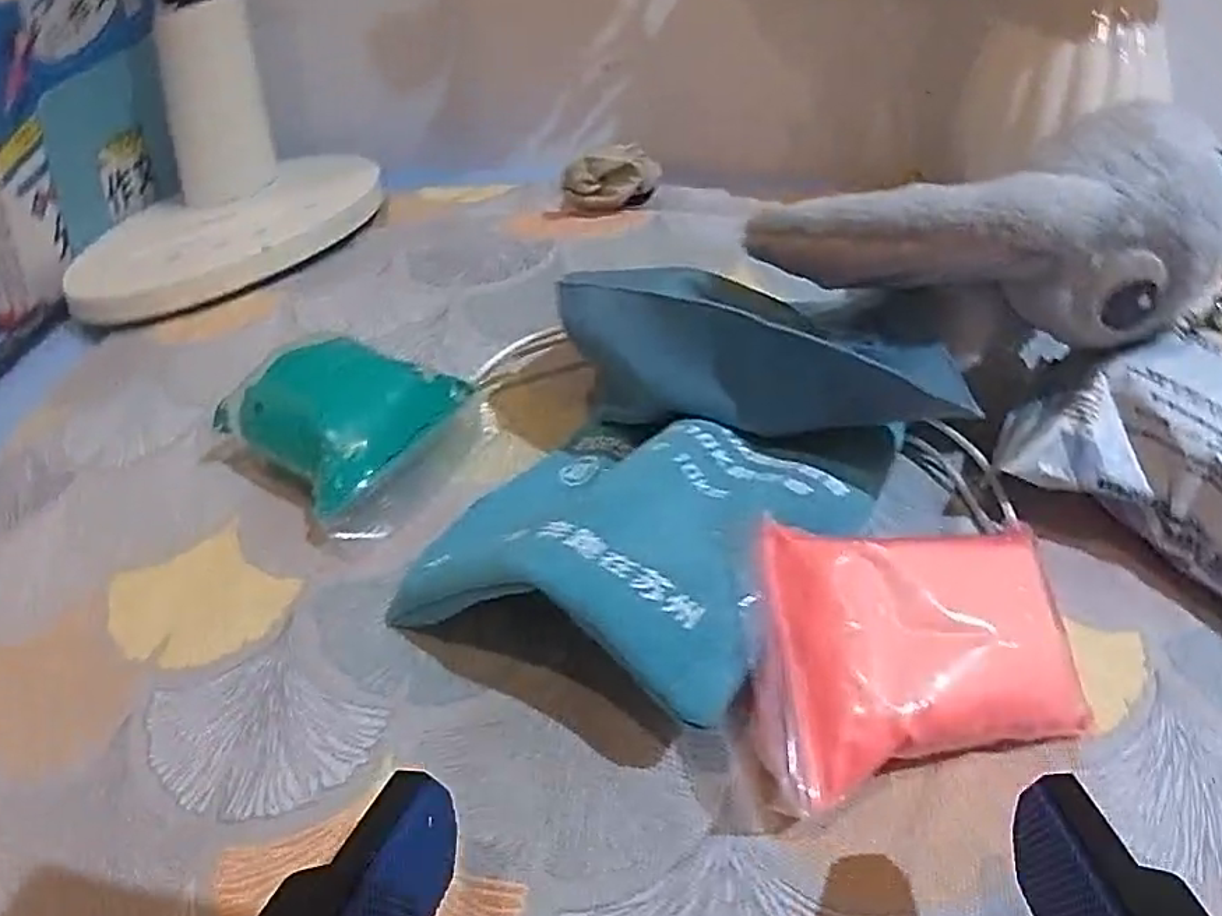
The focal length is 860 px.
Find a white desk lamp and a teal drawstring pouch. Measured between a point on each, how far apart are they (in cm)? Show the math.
White desk lamp: pixel (250, 217), depth: about 30.8 cm
Teal drawstring pouch: pixel (678, 342), depth: about 18.5 cm
Offset in the image plane: about 21.7 cm
Depth offset = 30.8 - 18.5 = 12.3 cm
Straight-line distance = sqrt(offset in the image plane^2 + depth offset^2) = sqrt(21.7^2 + 12.3^2) = 24.9 cm
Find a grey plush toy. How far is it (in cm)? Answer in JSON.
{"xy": [1112, 242], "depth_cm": 16.5}
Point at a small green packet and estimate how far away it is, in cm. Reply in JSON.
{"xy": [335, 412], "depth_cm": 18.8}
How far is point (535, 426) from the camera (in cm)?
22.4
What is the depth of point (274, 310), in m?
0.269
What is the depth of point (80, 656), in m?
0.160
